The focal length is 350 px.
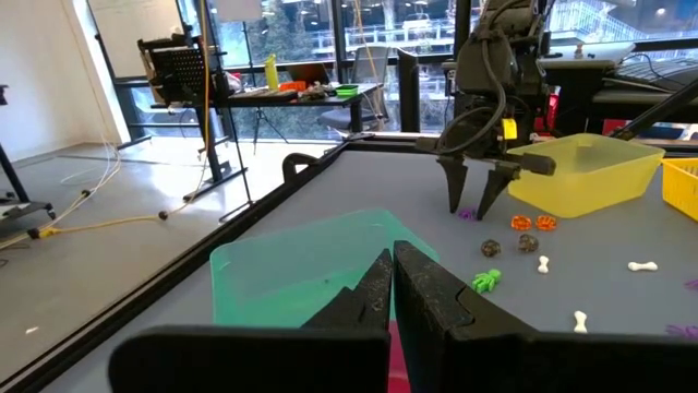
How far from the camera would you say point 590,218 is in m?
0.459

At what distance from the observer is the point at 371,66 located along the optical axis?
9.672ft

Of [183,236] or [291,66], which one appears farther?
[291,66]

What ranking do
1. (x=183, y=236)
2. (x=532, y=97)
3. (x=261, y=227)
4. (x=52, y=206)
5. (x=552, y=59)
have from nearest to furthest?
(x=261, y=227), (x=532, y=97), (x=552, y=59), (x=183, y=236), (x=52, y=206)

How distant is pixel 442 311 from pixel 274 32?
3847 mm

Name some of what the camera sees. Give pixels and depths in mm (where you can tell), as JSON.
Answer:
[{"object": "teal bin", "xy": [311, 268], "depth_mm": 385}, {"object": "yellow bin", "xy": [587, 173]}]

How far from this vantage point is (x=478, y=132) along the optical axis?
0.417m

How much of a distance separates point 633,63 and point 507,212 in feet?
2.664

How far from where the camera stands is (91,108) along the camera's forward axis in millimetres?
4102

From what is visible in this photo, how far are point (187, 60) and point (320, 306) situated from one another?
2.279 meters

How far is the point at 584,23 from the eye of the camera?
9.194ft

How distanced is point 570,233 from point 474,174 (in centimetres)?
21.7

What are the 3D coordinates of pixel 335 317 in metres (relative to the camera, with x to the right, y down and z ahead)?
(-0.003, 0.021, 0.062)

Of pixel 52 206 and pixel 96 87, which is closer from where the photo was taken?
pixel 52 206

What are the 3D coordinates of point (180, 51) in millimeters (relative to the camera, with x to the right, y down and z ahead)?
(-1051, -906, 2145)

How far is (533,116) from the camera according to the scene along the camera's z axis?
2.138ft

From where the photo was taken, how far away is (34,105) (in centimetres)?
366.0

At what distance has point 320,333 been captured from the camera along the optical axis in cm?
3.5
